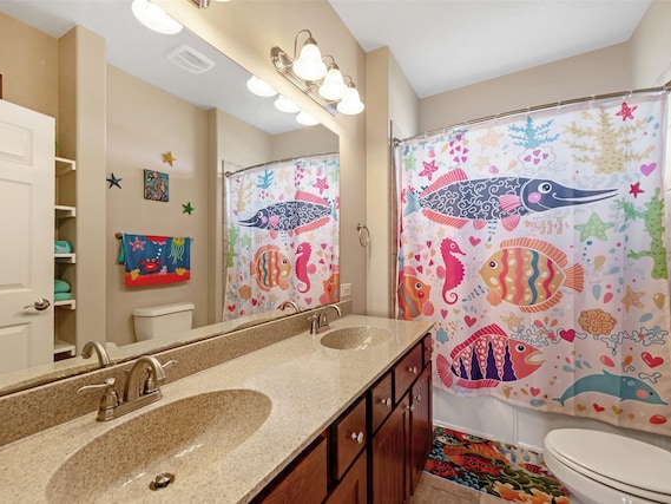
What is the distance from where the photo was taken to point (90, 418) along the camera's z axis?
710 millimetres

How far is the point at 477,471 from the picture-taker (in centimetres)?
163

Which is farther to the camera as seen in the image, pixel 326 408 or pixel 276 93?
pixel 276 93

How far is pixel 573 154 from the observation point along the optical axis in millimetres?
1598

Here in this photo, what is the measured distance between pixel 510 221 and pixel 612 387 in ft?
3.28

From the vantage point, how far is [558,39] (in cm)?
193

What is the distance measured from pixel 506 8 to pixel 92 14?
2.02 meters

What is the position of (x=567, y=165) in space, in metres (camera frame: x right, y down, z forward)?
(1.27, -0.47, 1.61)

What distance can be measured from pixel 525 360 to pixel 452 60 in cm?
208

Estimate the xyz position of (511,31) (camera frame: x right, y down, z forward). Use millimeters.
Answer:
(1111, -1392, 1862)

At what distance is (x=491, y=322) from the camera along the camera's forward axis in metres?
1.79

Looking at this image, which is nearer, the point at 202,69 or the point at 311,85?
the point at 202,69

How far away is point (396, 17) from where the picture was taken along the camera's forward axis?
1781 mm

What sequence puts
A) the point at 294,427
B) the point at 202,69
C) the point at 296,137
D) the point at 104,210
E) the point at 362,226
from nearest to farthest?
the point at 294,427 < the point at 104,210 < the point at 202,69 < the point at 296,137 < the point at 362,226

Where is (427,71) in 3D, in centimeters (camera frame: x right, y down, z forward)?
(71, -138, 227)

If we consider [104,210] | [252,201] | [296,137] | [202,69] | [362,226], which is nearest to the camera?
[104,210]

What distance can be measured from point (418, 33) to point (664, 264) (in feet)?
6.14

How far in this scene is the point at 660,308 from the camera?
4.65 ft

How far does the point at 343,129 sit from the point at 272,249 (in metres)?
0.94

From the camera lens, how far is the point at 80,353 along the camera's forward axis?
30.7 inches

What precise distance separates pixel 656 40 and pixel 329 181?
1.94m

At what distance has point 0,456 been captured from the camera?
1.90 feet

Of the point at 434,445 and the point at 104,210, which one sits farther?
the point at 434,445
